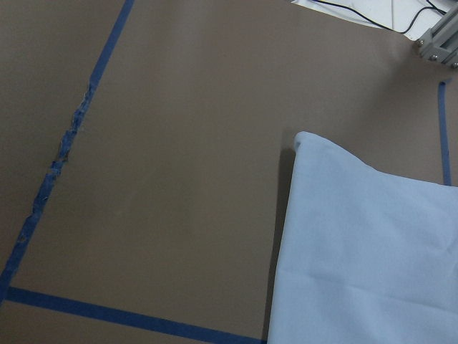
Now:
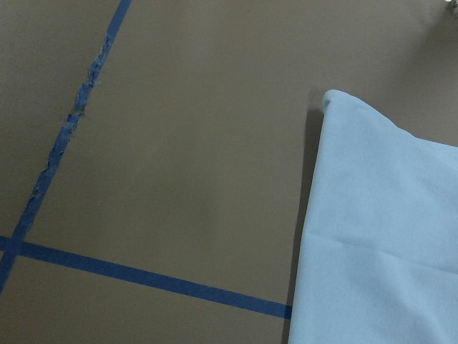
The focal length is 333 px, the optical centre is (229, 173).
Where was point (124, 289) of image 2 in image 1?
[105, 331]
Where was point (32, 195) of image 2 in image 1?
[17, 241]
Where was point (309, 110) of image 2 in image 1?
[282, 150]
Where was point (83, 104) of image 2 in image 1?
[66, 150]
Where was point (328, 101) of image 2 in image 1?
[299, 142]
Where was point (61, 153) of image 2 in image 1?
[46, 198]
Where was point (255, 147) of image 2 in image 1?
[231, 188]
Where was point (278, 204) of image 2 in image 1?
[253, 242]
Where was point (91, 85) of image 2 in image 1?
[75, 132]
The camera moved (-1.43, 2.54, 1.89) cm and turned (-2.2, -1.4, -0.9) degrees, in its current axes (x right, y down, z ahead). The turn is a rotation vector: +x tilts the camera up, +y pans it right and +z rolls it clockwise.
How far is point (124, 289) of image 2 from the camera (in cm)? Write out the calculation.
Same point in image 1: (105, 331)
Lens distortion: small
With the camera's turn undone = (105, 331) rotated by (2.2, 1.4, 0.9) degrees = (114, 312)
Disparity in y = 312 − 289 = 23 px
Pixels from centre = 312 − 173 = 139 px
Depth = (focal length × move down − pixels from centre × move ahead) ÷ disparity = (333 × 2.54 − 139 × 1.89) ÷ 23 = (845.82 − 262.71) ÷ 23 = 583.11 ÷ 23 = 25.4 cm
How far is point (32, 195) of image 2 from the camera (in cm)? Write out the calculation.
Same point in image 1: (17, 241)
Lens distortion: small
With the camera's turn undone = (17, 241) rotated by (2.2, 1.4, 0.9) degrees = (29, 224)
Disparity in y = 224 − 195 = 29 px
Pixels from centre = 224 − 173 = 51 px
Depth = (focal length × move down − pixels from centre × move ahead) ÷ disparity = (333 × 2.54 − 51 × 1.89) ÷ 29 = (845.82 − 96.39) ÷ 29 = 749.43 ÷ 29 = 25.8 cm
